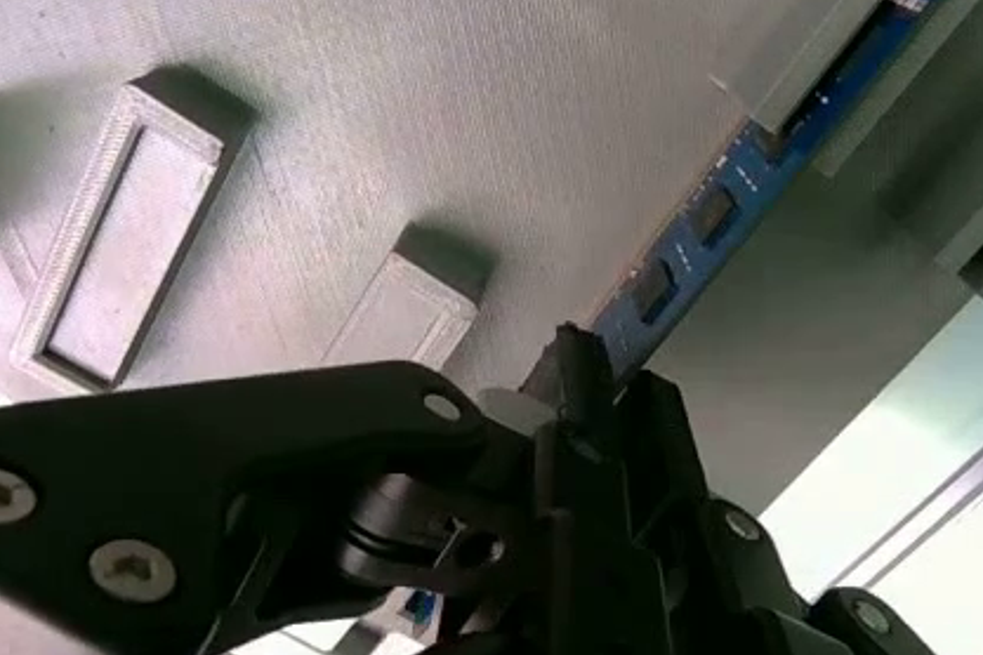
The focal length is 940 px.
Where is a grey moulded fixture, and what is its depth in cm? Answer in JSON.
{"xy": [173, 133], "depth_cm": 14.4}
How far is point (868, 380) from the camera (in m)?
0.17
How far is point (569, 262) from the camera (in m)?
0.16
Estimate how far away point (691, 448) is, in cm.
13.8
